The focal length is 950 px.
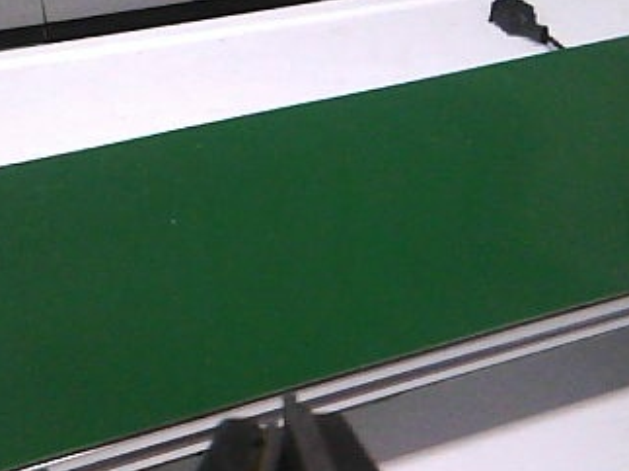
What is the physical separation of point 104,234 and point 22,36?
0.25 meters

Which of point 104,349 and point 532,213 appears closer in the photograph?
point 104,349

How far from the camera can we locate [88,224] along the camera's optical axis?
1.266 feet

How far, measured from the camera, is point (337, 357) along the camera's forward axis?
0.35 metres

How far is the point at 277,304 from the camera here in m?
0.36

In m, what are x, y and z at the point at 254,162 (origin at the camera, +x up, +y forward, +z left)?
(0.032, 0.417, 0.026)

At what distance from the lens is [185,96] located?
1.826 ft

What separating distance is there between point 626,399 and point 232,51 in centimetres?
31.0

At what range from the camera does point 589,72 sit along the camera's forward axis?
1.551ft

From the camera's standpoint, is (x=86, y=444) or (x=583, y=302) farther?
(x=583, y=302)

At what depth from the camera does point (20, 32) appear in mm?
580

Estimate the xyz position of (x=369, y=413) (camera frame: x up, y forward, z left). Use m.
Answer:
(-0.074, 0.394, -0.022)

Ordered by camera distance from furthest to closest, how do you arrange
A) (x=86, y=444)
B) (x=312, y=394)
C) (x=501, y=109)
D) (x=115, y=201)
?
1. (x=501, y=109)
2. (x=115, y=201)
3. (x=312, y=394)
4. (x=86, y=444)

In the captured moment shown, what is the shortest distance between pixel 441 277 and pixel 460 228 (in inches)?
1.14

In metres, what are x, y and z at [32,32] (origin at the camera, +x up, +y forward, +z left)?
(0.124, 0.583, 0.173)

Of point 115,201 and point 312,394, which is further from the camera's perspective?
point 115,201

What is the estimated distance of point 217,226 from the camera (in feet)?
1.28

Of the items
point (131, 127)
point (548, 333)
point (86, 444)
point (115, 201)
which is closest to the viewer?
point (86, 444)

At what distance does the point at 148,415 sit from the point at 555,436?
181 millimetres

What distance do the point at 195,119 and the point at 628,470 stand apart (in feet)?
0.96

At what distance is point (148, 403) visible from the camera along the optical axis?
1.074 feet

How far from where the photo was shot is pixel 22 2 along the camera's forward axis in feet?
1.85

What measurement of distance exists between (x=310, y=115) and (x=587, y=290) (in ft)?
0.48
